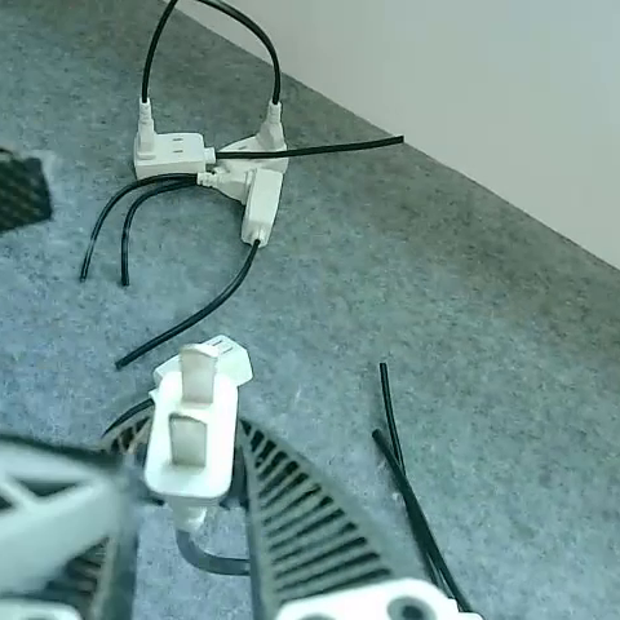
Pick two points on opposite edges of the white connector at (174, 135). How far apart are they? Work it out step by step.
True size ≈ 4.7 cm
Opposite edges: (134, 140), (198, 133)
Size in the image = √((198 − 134)² + (140 − 133)²) = 64 px
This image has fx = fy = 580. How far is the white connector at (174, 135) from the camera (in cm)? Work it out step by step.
Distance from the camera = focal length × true size / size in the image = 580 × 4.7 / 64 = 42.6 cm
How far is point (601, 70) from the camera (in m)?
0.372
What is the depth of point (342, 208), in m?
0.434
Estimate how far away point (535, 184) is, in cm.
44.8
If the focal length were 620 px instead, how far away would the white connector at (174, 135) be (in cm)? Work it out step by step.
Distance from the camera = focal length × true size / size in the image = 620 × 4.7 / 64 = 45.5 cm
